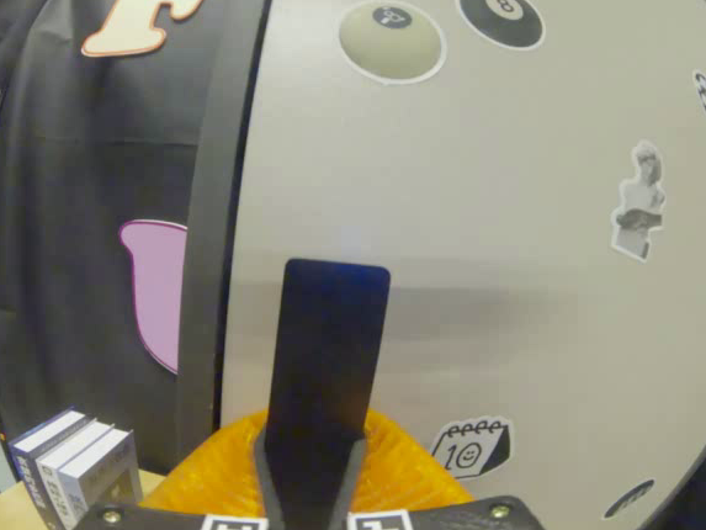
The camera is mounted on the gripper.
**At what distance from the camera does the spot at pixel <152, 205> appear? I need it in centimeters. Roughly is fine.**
48 centimetres

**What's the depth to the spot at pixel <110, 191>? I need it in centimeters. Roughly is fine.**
48 centimetres

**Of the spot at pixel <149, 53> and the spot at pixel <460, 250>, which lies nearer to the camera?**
the spot at pixel <460, 250>

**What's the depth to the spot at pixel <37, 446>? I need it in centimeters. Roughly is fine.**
25 centimetres

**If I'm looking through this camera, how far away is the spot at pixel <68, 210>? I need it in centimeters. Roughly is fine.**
47 centimetres

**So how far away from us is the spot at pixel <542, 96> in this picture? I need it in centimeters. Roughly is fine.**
14 centimetres

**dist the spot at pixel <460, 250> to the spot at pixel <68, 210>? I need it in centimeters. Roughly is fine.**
56 centimetres

